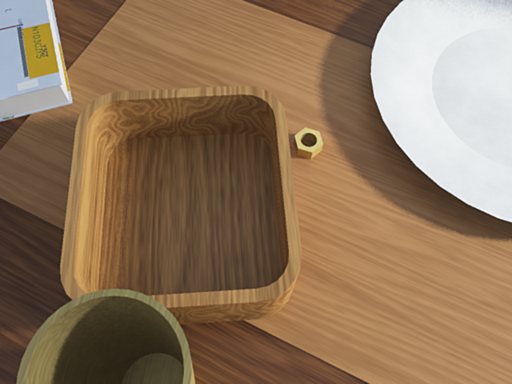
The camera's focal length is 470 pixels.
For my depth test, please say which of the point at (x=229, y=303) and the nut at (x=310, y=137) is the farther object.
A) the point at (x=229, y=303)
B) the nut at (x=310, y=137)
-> B
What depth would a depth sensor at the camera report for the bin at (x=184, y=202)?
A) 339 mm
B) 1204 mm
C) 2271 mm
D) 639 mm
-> A
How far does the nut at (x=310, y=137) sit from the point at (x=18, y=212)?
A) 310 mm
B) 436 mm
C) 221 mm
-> C
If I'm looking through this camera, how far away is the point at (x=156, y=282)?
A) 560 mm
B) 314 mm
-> B
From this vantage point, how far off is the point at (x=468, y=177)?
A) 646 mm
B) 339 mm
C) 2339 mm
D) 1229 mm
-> B
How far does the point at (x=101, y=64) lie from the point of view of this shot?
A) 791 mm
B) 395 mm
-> B
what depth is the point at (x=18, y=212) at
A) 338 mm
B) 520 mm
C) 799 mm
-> A
